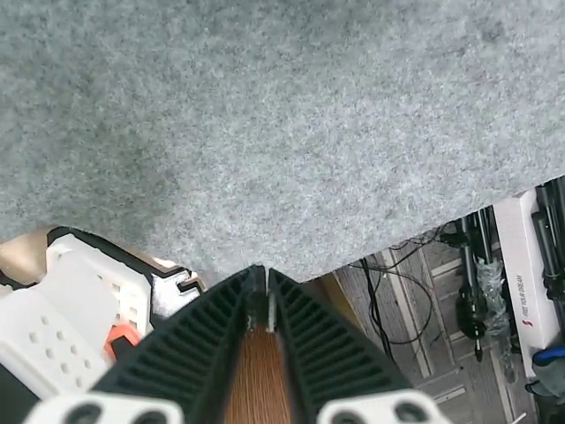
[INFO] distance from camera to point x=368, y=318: 1216 mm
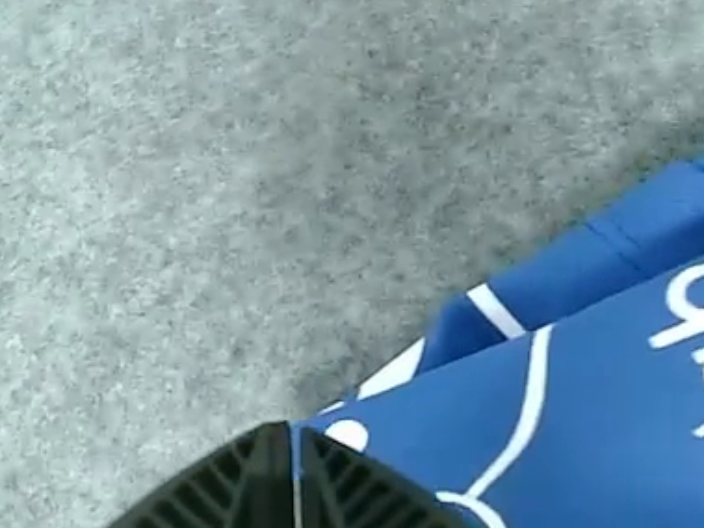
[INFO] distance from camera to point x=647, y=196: 191 mm
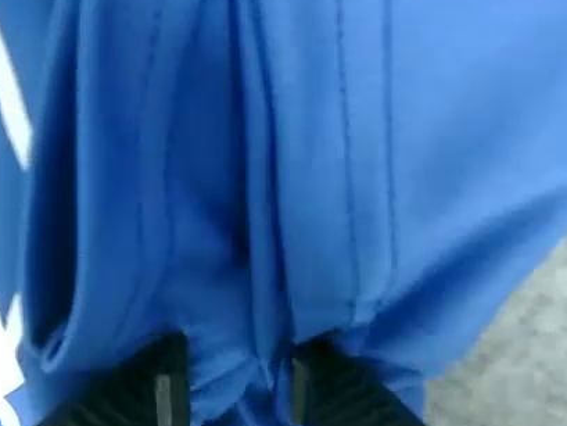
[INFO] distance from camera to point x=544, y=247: 120 mm
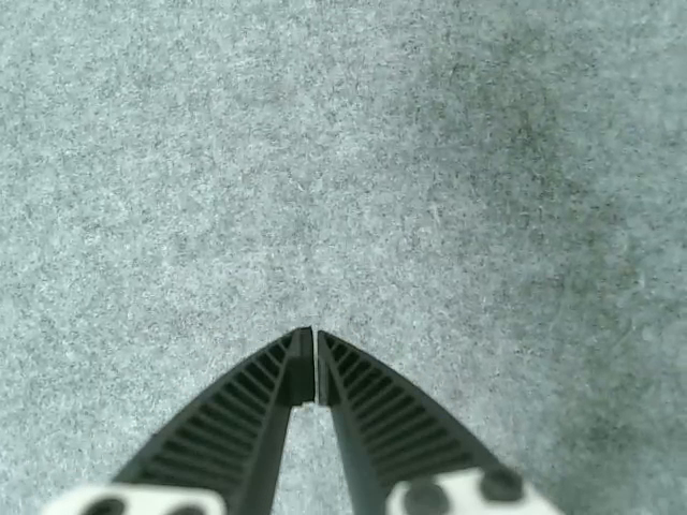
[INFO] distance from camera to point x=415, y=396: 101 mm
